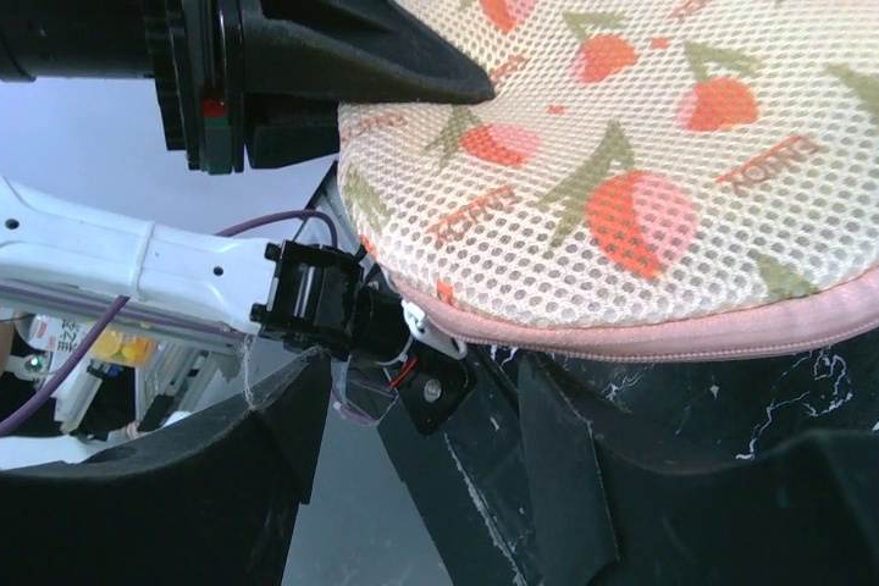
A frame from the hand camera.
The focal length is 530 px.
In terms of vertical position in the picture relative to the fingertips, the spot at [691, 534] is further down.
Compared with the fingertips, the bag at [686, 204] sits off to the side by 6 centimetres right.
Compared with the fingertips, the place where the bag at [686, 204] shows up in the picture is higher.
